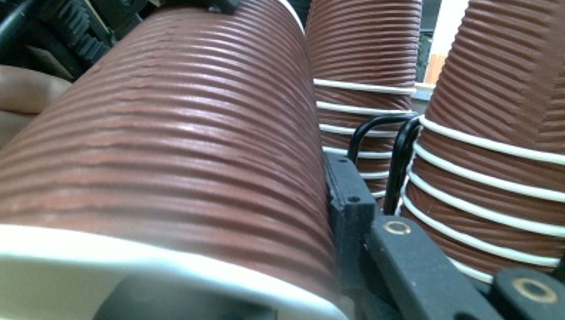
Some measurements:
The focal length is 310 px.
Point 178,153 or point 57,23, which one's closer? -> point 178,153
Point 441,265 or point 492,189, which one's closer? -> point 441,265
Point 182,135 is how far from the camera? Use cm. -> 6.2 centimetres
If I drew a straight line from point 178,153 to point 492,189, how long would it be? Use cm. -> 13.0 centimetres
